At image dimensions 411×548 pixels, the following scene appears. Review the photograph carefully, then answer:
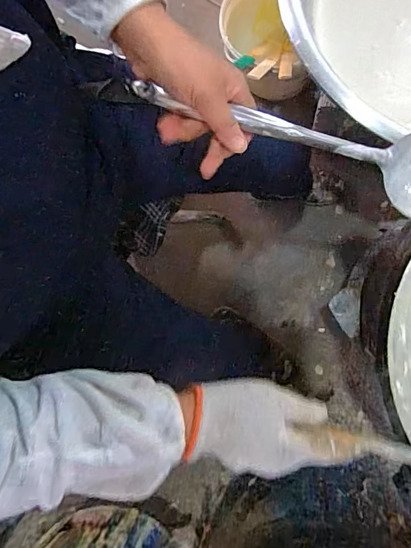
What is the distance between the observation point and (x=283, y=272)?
1149 millimetres

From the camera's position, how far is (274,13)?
0.91 meters

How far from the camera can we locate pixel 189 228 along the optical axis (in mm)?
1094

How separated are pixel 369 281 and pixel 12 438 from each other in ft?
1.77

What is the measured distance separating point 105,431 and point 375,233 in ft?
2.88

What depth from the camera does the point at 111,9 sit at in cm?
30.9

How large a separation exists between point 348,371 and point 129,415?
0.80m

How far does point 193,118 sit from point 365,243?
0.84 meters

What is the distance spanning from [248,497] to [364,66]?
0.73m

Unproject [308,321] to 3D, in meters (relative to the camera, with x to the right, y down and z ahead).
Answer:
(0.289, 0.112, 1.131)

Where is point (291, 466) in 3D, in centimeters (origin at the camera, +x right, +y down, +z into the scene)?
(8.8, 16.9, 42.5)

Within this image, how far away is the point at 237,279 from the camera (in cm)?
117.2

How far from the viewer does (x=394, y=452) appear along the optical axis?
44.6cm

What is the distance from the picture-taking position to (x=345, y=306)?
724mm

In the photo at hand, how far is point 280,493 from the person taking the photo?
25.81 inches

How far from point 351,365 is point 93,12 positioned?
3.238ft

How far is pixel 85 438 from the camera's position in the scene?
15.82 inches

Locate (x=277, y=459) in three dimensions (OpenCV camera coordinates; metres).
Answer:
(0.073, 0.160, 0.421)
